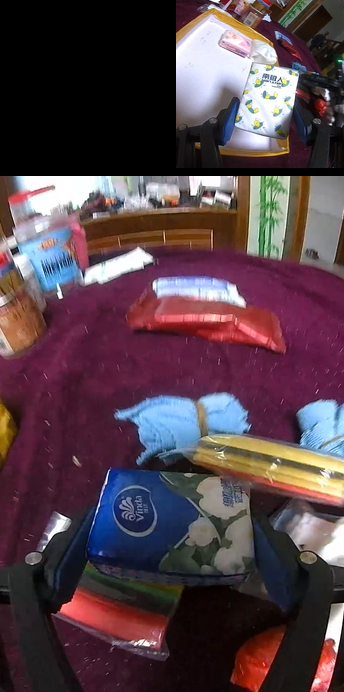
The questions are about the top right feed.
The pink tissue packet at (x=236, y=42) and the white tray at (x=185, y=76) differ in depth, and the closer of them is the white tray.
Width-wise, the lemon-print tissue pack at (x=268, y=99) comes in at 5.3 centimeters.
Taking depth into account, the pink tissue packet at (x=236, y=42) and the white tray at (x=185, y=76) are 14.0 centimeters apart.
